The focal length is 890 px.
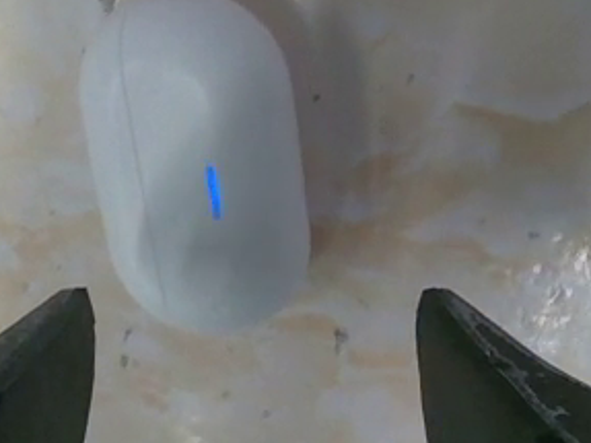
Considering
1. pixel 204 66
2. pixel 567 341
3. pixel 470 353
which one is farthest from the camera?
pixel 567 341

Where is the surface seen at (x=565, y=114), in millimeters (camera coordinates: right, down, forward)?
(49, -19, 161)

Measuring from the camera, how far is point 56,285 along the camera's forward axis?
0.204m

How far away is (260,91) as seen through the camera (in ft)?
0.502

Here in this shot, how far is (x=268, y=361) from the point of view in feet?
0.651

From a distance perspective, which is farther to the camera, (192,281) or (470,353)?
(192,281)

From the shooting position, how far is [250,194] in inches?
6.18

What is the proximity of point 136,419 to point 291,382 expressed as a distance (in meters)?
0.042

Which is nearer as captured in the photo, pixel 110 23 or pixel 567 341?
pixel 110 23

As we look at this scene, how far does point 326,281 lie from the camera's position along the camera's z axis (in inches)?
7.35

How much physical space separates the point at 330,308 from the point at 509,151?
0.166ft

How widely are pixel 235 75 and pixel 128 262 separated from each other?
0.139 ft

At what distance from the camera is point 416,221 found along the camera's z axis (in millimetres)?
176

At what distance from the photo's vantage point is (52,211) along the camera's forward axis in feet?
0.642

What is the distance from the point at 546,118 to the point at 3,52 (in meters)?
0.110

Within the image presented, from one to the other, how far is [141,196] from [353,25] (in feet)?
0.164

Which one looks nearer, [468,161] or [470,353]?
[470,353]

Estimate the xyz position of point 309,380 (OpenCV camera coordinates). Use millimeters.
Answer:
(3, 35, 198)

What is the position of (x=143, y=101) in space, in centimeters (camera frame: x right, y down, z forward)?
(-2.7, -2.1, 15.5)

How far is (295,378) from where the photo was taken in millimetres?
198

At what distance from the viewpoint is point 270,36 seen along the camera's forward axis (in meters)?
0.159

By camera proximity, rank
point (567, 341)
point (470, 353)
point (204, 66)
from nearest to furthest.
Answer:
point (470, 353) < point (204, 66) < point (567, 341)
